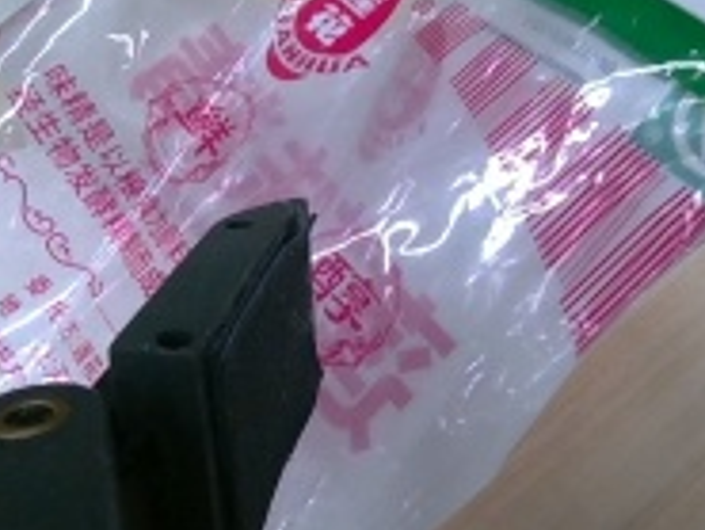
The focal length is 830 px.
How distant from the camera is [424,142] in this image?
0.411 ft

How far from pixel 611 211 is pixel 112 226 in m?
0.080

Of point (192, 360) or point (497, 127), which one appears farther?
point (497, 127)

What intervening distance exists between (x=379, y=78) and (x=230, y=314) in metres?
0.069

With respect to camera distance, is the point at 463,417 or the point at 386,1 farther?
the point at 386,1

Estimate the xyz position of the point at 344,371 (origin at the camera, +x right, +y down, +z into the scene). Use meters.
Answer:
(-0.001, 0.015, 0.119)

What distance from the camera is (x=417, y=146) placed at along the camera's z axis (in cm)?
12.6

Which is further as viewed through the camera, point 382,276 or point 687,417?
point 687,417

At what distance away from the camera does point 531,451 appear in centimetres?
14.7

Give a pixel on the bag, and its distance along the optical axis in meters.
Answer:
(447, 131), 0.124 meters

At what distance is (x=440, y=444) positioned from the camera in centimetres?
11.3

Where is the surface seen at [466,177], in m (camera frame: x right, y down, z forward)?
(0.017, -0.013, 0.120)

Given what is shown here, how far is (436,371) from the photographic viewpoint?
11.4 centimetres

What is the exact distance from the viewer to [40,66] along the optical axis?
0.460 feet

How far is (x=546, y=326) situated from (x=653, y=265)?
17mm

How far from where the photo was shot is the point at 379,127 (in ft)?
0.427

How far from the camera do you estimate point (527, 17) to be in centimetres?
12.9

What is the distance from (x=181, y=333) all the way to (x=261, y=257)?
1.5cm
